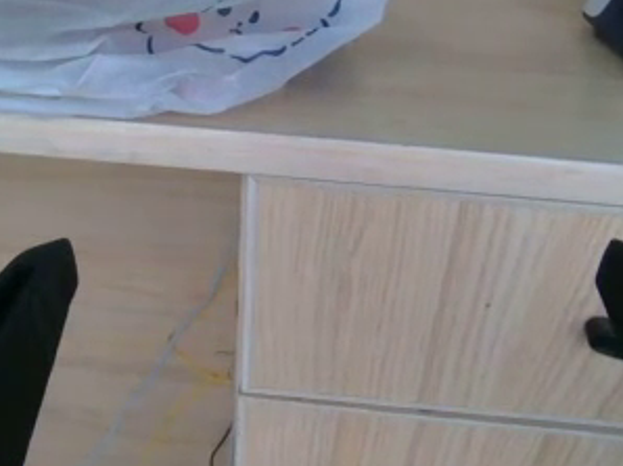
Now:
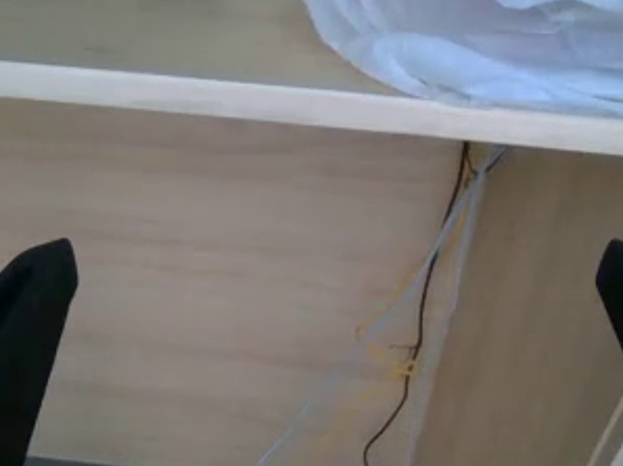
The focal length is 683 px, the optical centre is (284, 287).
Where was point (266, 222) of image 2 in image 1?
[68, 225]
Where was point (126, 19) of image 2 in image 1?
out of view
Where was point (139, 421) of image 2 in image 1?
out of view
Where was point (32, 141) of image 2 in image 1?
out of view
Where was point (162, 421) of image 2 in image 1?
out of view
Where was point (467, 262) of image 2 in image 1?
hidden
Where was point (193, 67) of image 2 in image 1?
out of view
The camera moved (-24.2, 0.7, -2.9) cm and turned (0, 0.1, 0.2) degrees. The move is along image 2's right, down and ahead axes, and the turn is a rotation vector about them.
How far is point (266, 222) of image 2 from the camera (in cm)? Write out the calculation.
Match in image 1: (68, 225)
Lens distortion: small
Without the rotation = (68, 225) rotated by (0, -0.1, -0.2) degrees = (66, 226)
Shift in x = 66 − 266 = -200 px
Pixels from centre = 66 − 284 = -218 px
Depth = (focal length × move right − pixels from centre × move ahead) ÷ shift = (683 × (-24.2) − (-218) × (-2.9)) ÷ (-200) = (-16528.6 − 632.2) ÷ (-200) = -17160.8 ÷ (-200) = 85.8 cm
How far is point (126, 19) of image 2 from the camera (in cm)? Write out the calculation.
Match in image 1: out of view, so can't triangulate
Depth ≈ 35.4 cm
